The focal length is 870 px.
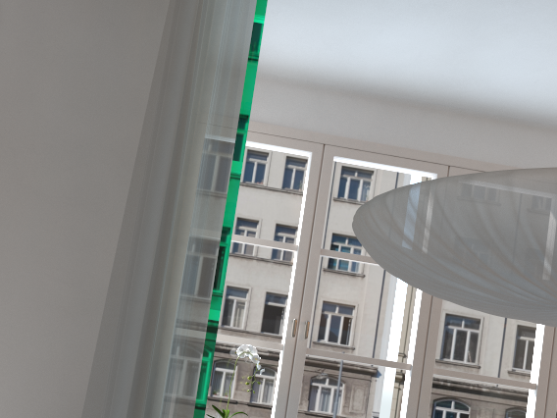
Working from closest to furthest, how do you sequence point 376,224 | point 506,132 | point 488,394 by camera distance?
point 376,224 → point 506,132 → point 488,394

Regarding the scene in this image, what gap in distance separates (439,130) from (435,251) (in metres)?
2.86

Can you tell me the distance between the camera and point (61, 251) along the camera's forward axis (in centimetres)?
347

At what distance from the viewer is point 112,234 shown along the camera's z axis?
11.5 feet

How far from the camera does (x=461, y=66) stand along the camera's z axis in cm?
429

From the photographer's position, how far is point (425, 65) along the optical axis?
14.2 feet

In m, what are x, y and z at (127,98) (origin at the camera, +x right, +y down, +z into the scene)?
(-0.63, -0.45, 3.63)

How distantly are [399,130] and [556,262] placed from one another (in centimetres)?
298

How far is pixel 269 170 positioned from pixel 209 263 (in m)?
61.5

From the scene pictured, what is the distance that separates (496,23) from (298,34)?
0.90 meters

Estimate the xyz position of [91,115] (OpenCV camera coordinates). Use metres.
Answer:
(-0.77, -0.38, 3.60)

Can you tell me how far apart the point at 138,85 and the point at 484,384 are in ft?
170

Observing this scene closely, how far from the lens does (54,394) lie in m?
3.36

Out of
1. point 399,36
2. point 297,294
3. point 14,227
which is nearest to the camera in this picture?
point 14,227

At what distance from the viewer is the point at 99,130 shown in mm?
3589

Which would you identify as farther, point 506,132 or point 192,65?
point 506,132

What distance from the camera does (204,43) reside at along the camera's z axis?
3.73 metres

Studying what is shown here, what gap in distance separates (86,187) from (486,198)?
2088 millimetres

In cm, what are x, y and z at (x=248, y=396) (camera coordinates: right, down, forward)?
(-203, 1287, 5863)

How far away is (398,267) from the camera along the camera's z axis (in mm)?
2327

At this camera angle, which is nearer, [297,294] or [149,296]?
[149,296]

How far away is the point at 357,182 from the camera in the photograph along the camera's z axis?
6058cm

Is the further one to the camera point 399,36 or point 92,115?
point 399,36
